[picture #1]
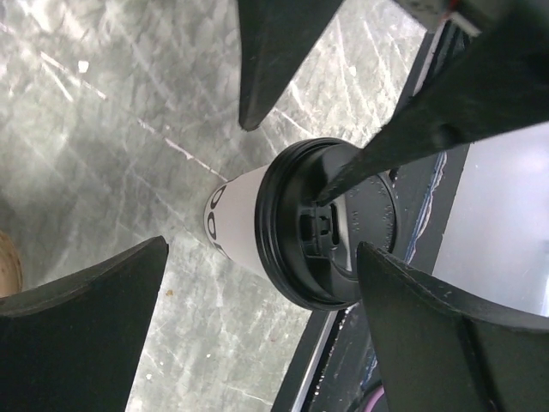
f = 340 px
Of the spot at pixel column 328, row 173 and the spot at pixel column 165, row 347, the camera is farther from the spot at pixel column 165, row 347.
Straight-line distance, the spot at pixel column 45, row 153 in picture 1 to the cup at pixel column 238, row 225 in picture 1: 125 millimetres.
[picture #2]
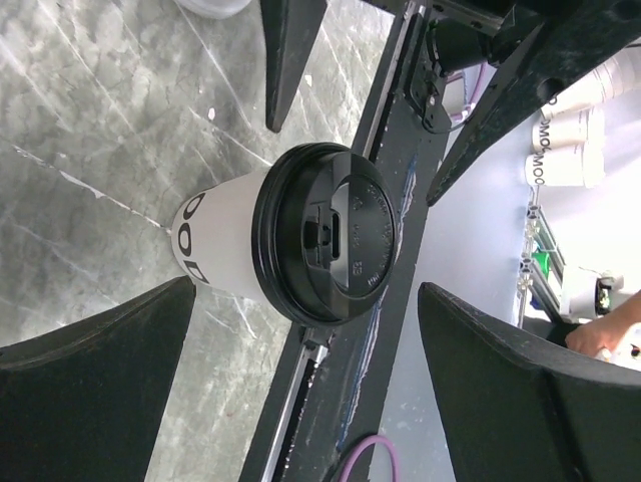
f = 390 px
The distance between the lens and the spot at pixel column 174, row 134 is 245 millimetres.
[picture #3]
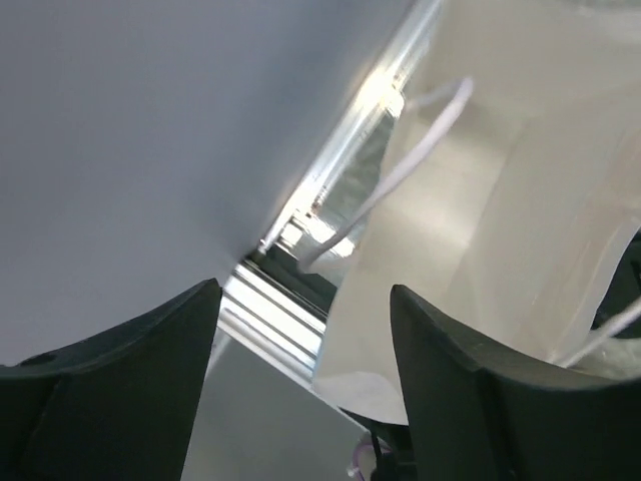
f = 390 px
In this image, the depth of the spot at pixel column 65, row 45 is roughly 134 millimetres.
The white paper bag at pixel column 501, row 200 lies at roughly 394 millimetres from the camera.
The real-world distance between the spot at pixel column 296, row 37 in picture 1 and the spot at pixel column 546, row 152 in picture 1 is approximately 727 millimetres.
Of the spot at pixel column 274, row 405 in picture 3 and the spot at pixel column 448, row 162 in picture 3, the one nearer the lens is the spot at pixel column 448, row 162 in picture 3.
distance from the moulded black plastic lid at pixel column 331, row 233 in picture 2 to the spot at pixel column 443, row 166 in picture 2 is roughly 67 millimetres
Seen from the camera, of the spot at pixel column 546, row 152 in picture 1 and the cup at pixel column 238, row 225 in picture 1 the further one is the spot at pixel column 546, row 152 in picture 1.
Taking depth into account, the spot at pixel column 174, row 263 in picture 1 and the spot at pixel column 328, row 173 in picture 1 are 138 millimetres apart.
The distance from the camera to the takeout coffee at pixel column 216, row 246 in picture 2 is 194 millimetres.
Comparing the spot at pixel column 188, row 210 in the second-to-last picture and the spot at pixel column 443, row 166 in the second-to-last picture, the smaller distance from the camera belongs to the spot at pixel column 443, row 166 in the second-to-last picture.
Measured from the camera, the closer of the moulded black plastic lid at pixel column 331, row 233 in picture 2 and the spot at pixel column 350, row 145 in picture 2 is the moulded black plastic lid at pixel column 331, row 233 in picture 2.
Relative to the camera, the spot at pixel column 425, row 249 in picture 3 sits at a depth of 444 millimetres.
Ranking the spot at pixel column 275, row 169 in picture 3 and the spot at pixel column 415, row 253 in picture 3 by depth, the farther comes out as the spot at pixel column 415, row 253 in picture 3.
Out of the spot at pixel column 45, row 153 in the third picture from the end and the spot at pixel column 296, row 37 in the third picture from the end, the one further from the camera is the spot at pixel column 45, row 153 in the third picture from the end.
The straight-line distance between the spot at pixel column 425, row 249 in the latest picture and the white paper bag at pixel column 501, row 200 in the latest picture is 95 millimetres.
